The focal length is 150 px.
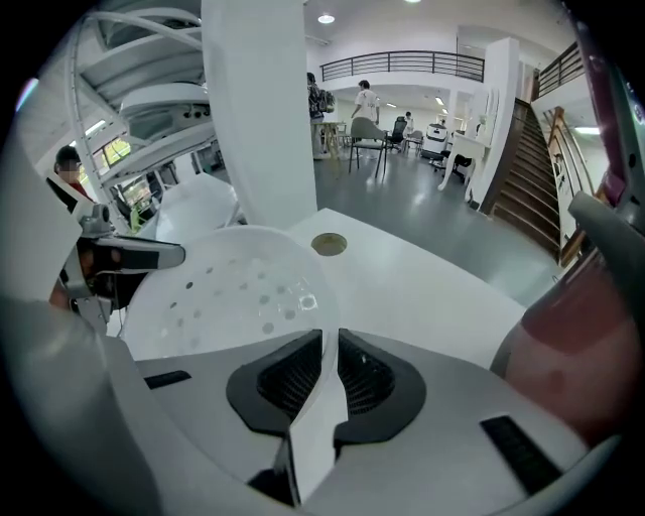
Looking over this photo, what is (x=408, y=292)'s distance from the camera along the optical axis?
0.595ft

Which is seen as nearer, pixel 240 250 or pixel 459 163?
pixel 240 250

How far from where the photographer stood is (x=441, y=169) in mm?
2444

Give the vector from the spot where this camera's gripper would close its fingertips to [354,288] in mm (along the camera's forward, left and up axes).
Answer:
(84, -37, 12)

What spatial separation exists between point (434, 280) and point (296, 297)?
0.19m

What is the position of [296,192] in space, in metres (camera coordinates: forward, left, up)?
(0.516, 0.123, 0.231)

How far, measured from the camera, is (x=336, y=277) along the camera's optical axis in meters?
0.20

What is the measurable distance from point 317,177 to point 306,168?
1.81 meters

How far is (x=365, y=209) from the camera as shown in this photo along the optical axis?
4.767 ft

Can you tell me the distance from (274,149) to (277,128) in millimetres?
63

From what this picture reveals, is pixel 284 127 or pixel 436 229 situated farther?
pixel 436 229

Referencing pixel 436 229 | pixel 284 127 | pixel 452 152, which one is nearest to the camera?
pixel 284 127

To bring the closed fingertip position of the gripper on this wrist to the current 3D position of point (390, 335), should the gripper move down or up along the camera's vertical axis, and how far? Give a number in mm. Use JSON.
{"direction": "down", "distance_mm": 31}

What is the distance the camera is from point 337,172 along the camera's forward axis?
85.54 inches

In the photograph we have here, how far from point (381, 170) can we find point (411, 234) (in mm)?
1600

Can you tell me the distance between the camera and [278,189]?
454mm

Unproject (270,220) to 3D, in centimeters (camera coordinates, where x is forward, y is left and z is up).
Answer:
(48.7, 20.4, 12.5)

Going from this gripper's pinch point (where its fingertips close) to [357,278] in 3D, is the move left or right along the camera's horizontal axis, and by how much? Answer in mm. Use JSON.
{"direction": "right", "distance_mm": 43}

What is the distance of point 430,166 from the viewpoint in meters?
2.65

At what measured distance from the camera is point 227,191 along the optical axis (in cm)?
87.8

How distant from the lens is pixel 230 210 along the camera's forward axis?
0.69 meters

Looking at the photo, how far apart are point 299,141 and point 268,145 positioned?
0.371ft

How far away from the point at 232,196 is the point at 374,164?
2.59m

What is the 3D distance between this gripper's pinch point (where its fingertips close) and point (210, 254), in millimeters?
157

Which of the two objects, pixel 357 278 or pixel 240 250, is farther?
pixel 357 278

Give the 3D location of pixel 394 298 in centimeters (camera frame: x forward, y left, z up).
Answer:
(17.7, -7.9, -5.2)

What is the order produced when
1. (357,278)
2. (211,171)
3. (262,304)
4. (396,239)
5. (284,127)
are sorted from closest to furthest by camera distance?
(262,304), (357,278), (396,239), (284,127), (211,171)
